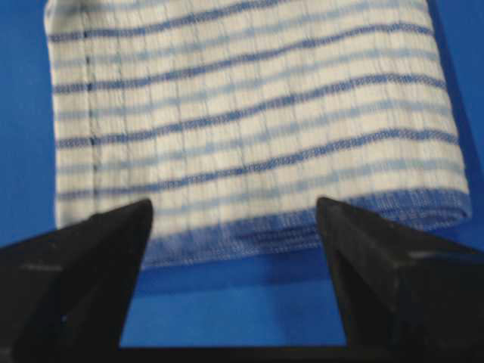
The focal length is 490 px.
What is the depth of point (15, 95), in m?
0.247
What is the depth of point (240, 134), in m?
0.218
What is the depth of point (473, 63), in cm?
22.7
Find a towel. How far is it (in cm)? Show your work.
Location: (229, 111)
Endpoints: (55, 136), (451, 113)
Apparent size = sqrt((451 - 55)^2 + (136 - 113)^2) = 397 px
Actual size: about 17.3 cm
Depth = focal length * actual size / apparent size = 490 * 17.3 / 397 = 21.4 cm
